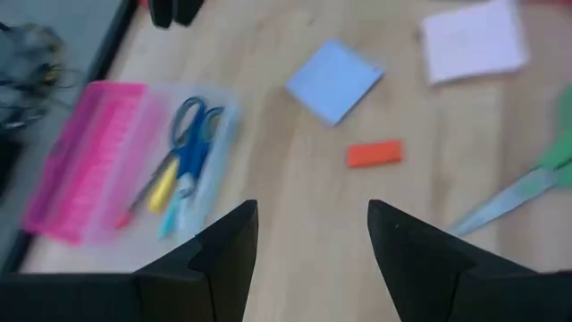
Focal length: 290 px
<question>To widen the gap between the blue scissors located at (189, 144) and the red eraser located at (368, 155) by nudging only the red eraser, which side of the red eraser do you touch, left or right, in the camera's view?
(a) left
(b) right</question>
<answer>(a) left</answer>
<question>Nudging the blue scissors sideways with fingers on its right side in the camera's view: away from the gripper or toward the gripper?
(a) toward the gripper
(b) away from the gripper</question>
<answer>(b) away from the gripper</answer>
